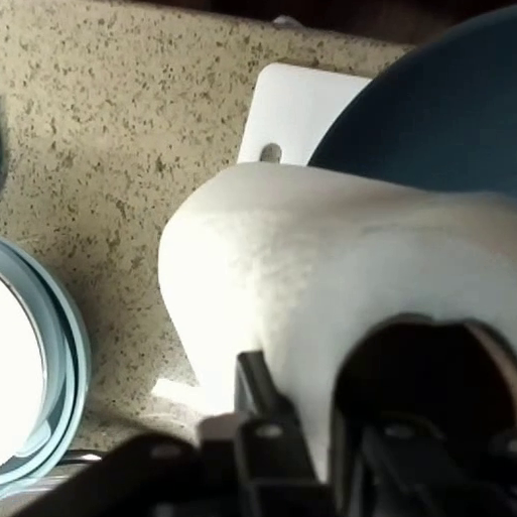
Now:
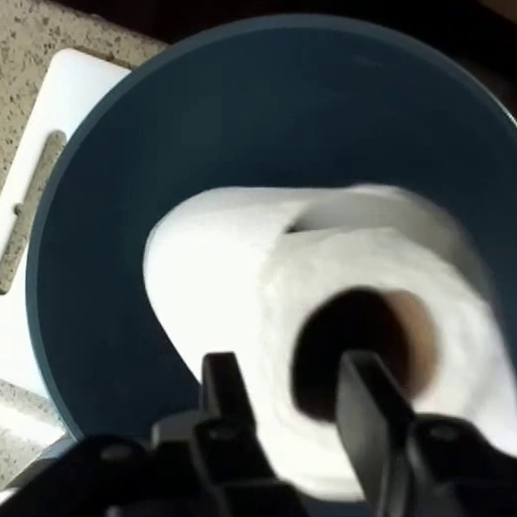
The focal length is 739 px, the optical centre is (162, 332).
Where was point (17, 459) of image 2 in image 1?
hidden
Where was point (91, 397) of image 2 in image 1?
hidden
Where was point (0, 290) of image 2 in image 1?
hidden
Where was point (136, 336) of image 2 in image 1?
hidden
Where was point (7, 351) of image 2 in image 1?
hidden
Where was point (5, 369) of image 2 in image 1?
hidden
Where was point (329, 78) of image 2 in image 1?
out of view
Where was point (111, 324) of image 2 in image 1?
hidden
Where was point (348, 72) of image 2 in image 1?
out of view
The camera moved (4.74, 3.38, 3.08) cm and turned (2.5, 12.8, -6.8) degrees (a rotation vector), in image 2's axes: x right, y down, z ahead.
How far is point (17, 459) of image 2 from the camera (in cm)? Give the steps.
Match in image 1: hidden, so can't triangulate
Estimated depth: about 56.9 cm
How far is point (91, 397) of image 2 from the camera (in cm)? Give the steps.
Match in image 1: hidden, so can't triangulate
Estimated depth: about 44.3 cm
